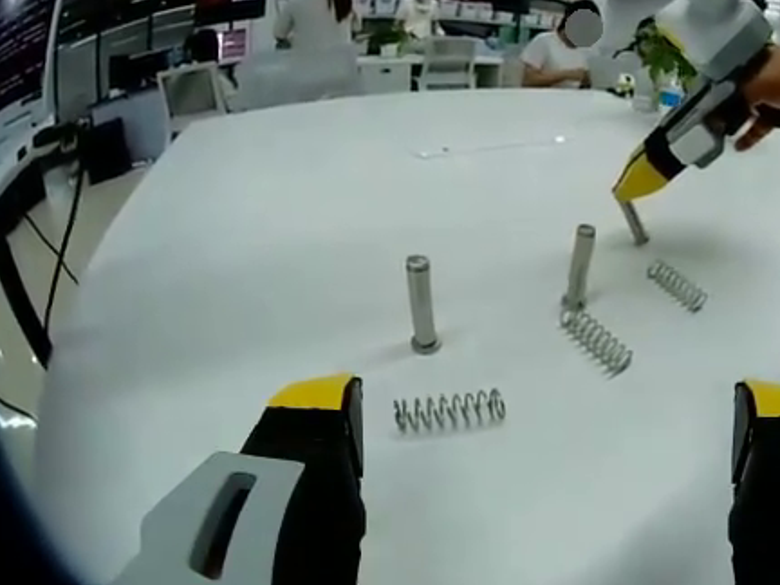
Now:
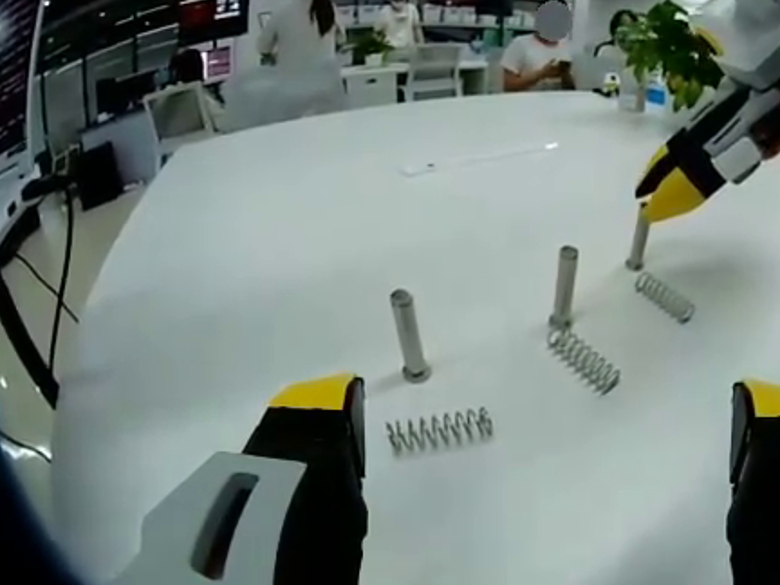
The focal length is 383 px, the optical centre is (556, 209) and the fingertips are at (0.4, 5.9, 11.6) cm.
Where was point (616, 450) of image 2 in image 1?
[626, 434]
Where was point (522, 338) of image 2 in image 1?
[536, 316]
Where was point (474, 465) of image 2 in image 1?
[481, 449]
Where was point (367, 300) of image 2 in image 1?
[376, 274]
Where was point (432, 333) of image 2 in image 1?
[444, 304]
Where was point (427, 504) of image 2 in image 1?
[430, 487]
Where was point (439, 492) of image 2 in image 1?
[444, 477]
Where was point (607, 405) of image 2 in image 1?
[616, 390]
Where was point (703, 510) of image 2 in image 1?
[705, 508]
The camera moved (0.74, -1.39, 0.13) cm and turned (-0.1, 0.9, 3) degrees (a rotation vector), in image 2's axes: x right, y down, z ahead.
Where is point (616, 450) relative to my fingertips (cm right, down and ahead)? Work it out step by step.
Same point in image 1: (626, 434)
Lens distortion: too large to triangulate
Depth by eye: about 16.3 cm
Right of the camera: about 3.0 cm
Down from the camera: about 12.1 cm
From the fingertips = (right, down, depth) - fingertips = (3.0, 12.1, 16.3) - (0.4, 5.9, 11.6) = (2.6, 6.2, 4.7) cm
Would the fingertips close on that exact spot? no
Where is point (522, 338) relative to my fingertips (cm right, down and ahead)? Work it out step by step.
Same point in image 1: (536, 316)
Lens distortion: too large to triangulate
Depth by eye: about 23.7 cm
Right of the camera: about -2.2 cm
Down from the camera: about 8.4 cm
From the fingertips = (right, down, depth) - fingertips = (-2.2, 8.4, 23.7) - (0.4, 5.9, 11.6) = (-2.6, 2.5, 12.1) cm
Would the fingertips close on that exact spot? no
